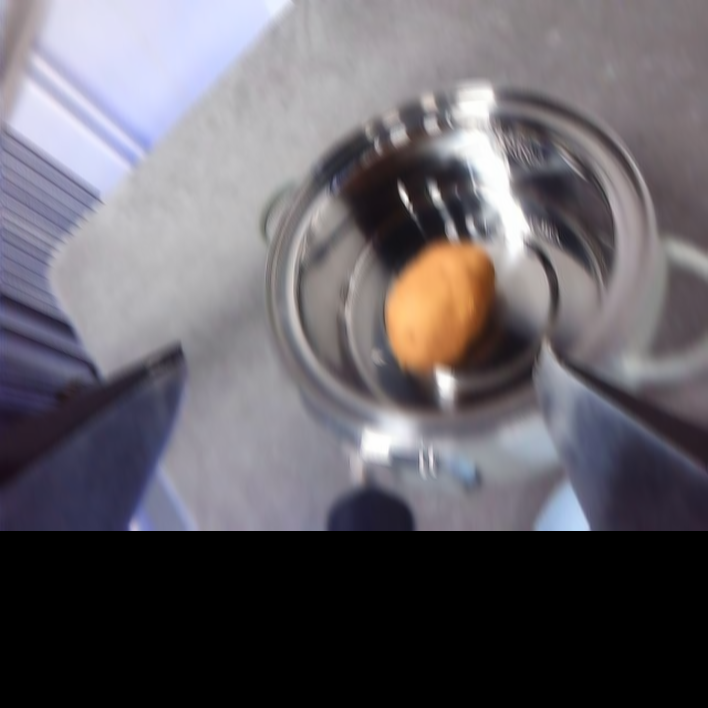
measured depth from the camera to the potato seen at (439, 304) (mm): 318
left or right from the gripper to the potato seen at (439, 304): right
